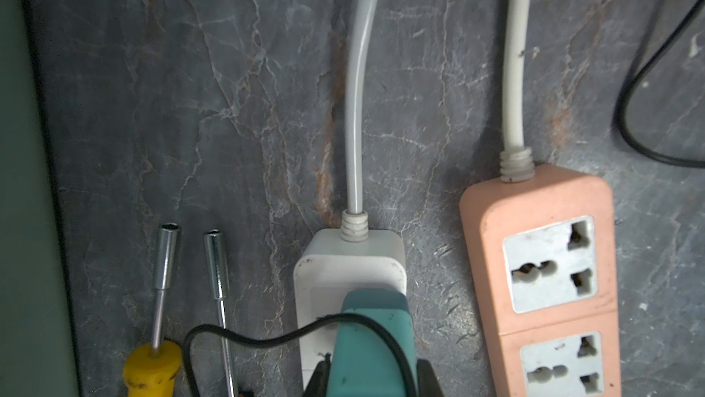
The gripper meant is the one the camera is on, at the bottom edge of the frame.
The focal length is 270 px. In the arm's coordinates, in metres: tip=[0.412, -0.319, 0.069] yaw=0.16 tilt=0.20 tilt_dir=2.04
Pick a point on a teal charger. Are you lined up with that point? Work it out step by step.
Teal charger: at (365, 391)
Spot straight below the gripper: (379, 296)
Error right in the picture ≈ -0.001 m
Error up in the picture ≈ 0.011 m, after correcting for the viewing angle (in raw pixels, the point is below the landing spot)
Picture right, in the arm's axes = (cos(yaw), sin(yaw)) = (cos(0.16), sin(0.16)) = (0.987, 0.159)
Picture up, in the arm's axes = (-sin(yaw), cos(yaw)) = (-0.159, 0.987)
Move = error right × picture right + error up × picture up = -0.001 × (0.987, 0.159) + 0.011 × (-0.159, 0.987) = (-0.003, 0.011) m
New position = tip + move = (0.412, -0.319) + (-0.003, 0.011) = (0.409, -0.308) m
Distance to move = √((-0.003)² + 0.011²) = 0.011 m
Lined up (within 0.02 m)? 0.011 < 0.02, so yes
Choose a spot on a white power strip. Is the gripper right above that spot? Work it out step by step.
White power strip: at (338, 265)
Spot straight below the gripper: (379, 296)
Error right in the picture ≈ -0.018 m
Error up in the picture ≈ 0.028 m
Picture right, in the arm's axes = (cos(yaw), sin(yaw)) = (cos(0.16), sin(0.16)) = (0.987, 0.159)
Picture up, in the arm's axes = (-sin(yaw), cos(yaw)) = (-0.159, 0.987)
Move = error right × picture right + error up × picture up = -0.018 × (0.987, 0.159) + 0.028 × (-0.159, 0.987) = (-0.022, 0.025) m
New position = tip + move = (0.412, -0.319) + (-0.022, 0.025) = (0.390, -0.294) m
Distance to move = √((-0.022)² + 0.025²) = 0.033 m
Lined up (within 0.02 m)? 0.033 ≥ 0.02, so no
